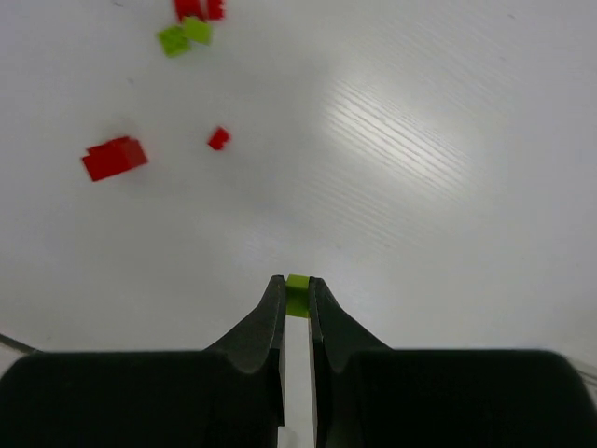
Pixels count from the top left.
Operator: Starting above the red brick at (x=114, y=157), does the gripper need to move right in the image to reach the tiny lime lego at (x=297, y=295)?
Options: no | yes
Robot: yes
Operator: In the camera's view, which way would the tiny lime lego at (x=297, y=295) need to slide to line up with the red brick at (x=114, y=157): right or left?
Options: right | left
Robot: left
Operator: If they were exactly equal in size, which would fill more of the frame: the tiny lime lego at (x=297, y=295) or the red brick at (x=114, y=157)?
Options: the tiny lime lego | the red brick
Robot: the tiny lime lego
